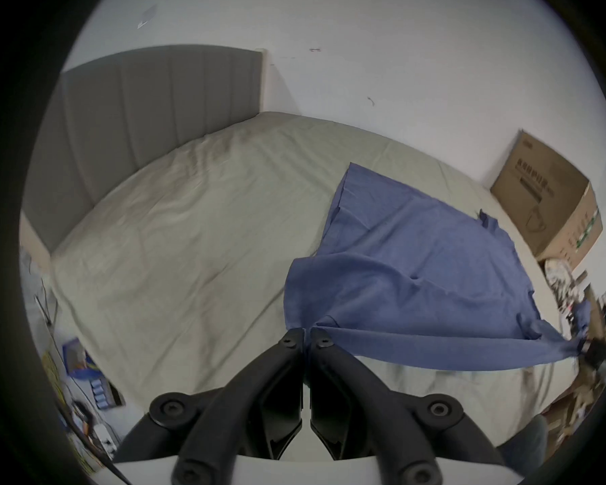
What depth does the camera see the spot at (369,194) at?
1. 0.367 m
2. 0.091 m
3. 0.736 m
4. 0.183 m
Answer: 1. 0.367 m
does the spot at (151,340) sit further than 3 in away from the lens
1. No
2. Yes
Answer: 2. Yes
